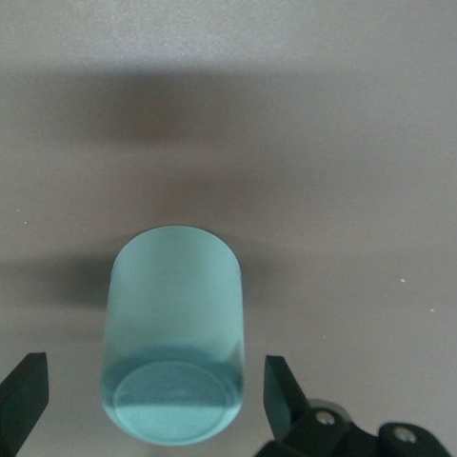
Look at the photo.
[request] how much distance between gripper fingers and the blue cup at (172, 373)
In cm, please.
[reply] 3.2
